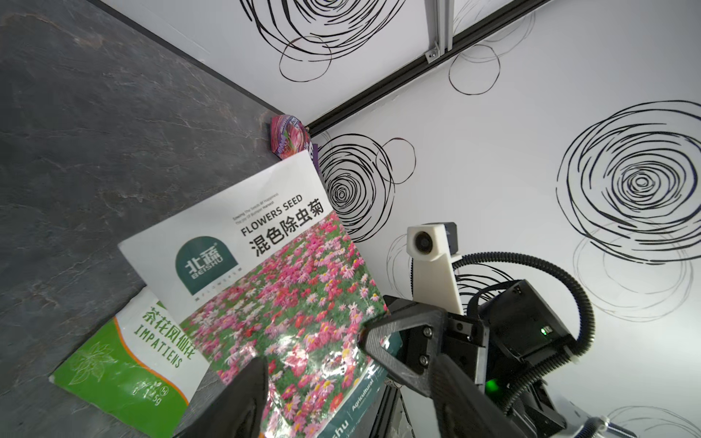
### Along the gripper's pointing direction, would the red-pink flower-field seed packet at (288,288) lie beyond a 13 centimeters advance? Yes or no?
no

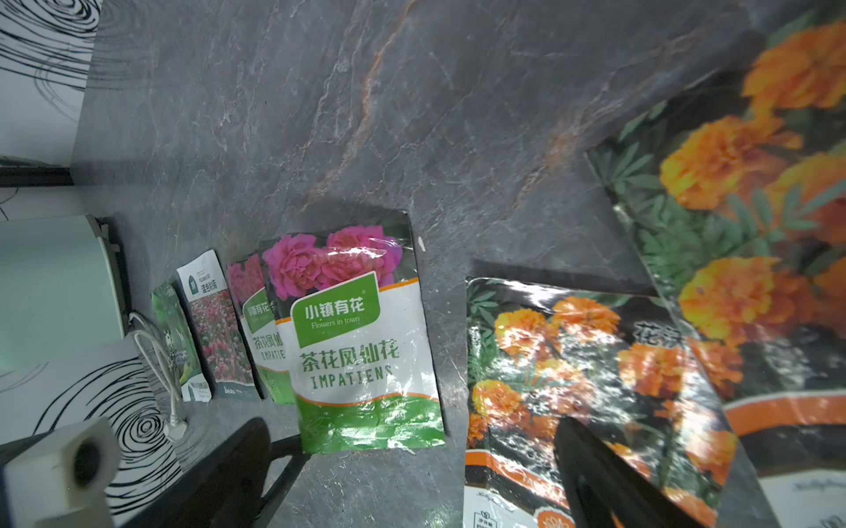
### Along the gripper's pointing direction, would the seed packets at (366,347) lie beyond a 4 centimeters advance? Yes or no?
yes

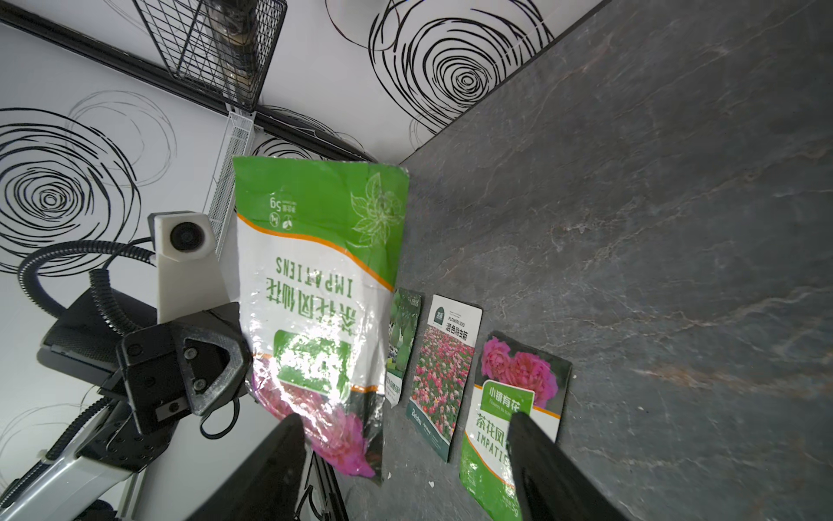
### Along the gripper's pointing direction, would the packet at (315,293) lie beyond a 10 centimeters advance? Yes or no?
no

